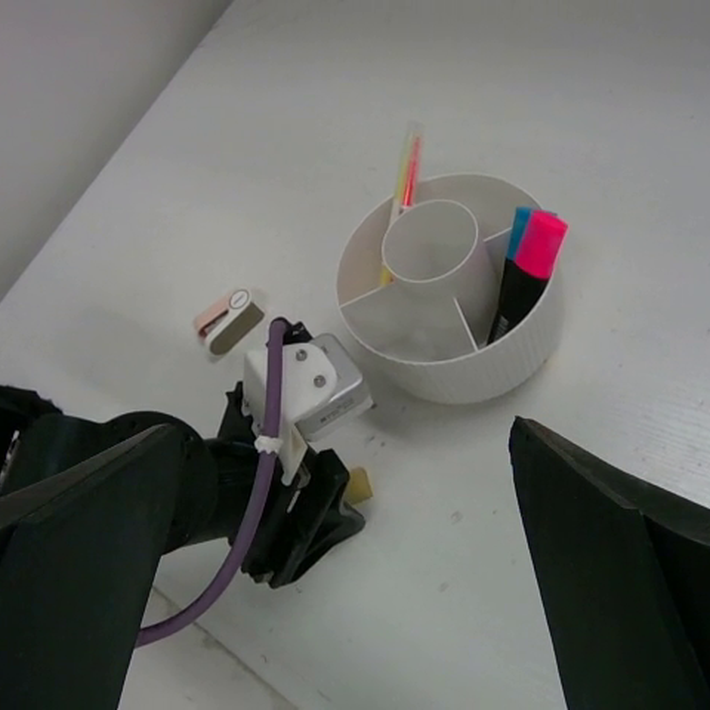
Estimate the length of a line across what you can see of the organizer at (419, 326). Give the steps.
Real span ≈ 13.5 cm
Edges: (416, 205), (498, 395)
Span in pixels = √((498 - 416)² + (395 - 205)²) = 207 px
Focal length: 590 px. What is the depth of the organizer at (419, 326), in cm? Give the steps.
Distance from the camera = focal length · real span / span in pixels = 590 · 13.5 / 207 = 38.5 cm
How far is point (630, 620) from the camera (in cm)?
8.2
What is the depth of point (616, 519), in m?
0.09
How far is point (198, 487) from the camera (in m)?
0.26
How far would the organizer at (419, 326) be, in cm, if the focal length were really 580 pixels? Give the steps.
Distance from the camera = focal length · real span / span in pixels = 580 · 13.5 / 207 = 37.8 cm
